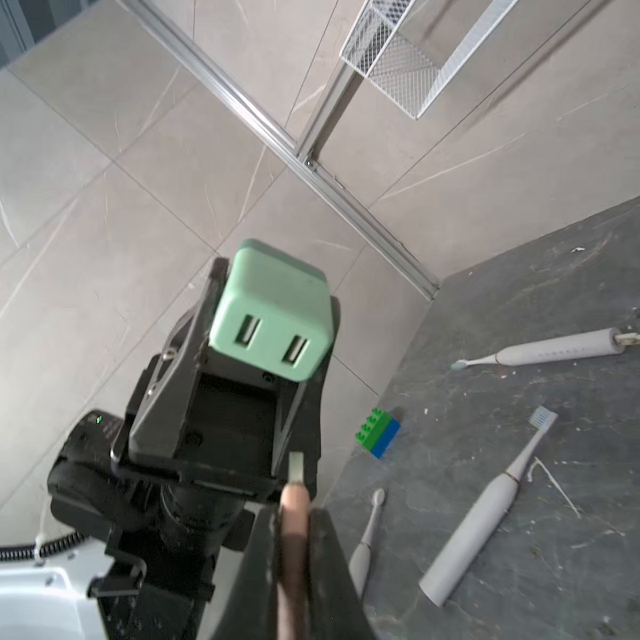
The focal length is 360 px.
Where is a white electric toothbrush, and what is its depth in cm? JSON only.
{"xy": [456, 556], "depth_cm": 34.0}
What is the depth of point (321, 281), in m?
0.142
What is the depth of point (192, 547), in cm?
22.4
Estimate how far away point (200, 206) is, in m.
0.743
